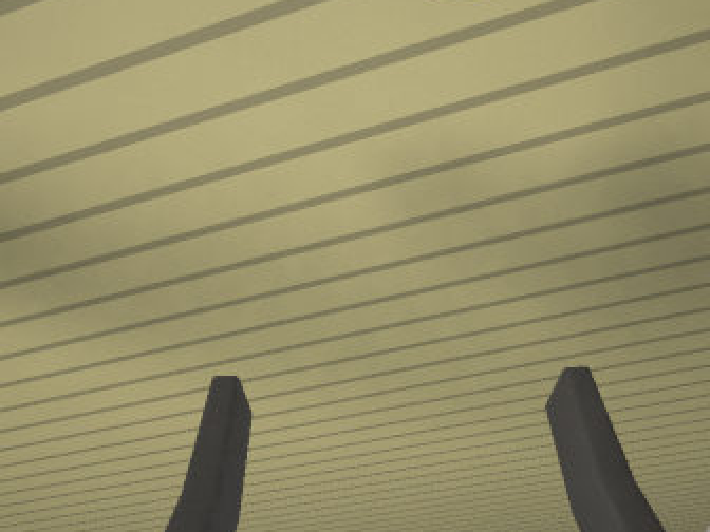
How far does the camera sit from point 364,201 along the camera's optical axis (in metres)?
0.243

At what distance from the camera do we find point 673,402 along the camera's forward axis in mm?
428

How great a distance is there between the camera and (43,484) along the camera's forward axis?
496 mm

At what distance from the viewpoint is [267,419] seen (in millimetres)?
413

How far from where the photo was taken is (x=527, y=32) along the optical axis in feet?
0.608

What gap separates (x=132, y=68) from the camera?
190 mm

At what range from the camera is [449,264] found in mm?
280

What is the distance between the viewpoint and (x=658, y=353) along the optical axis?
1.196 ft

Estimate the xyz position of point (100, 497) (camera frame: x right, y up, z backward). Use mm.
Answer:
(-240, -218, -531)

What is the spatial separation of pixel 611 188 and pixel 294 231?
0.142 m

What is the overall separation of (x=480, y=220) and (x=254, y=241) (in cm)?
10.4

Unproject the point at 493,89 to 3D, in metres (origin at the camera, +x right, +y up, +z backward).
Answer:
(0.050, 0.064, -0.202)

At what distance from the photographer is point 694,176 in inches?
9.43

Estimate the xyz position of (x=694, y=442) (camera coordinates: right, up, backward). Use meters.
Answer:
(0.312, -0.162, -0.502)
